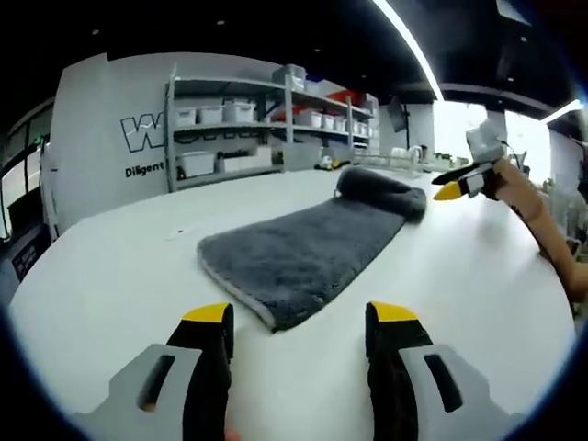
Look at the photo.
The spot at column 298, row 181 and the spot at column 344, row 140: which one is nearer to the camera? The spot at column 298, row 181.
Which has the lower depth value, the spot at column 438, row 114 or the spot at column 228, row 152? The spot at column 228, row 152.
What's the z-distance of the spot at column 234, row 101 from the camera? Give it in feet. 7.7ft.
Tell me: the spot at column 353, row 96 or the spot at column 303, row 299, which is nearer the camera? The spot at column 303, row 299.
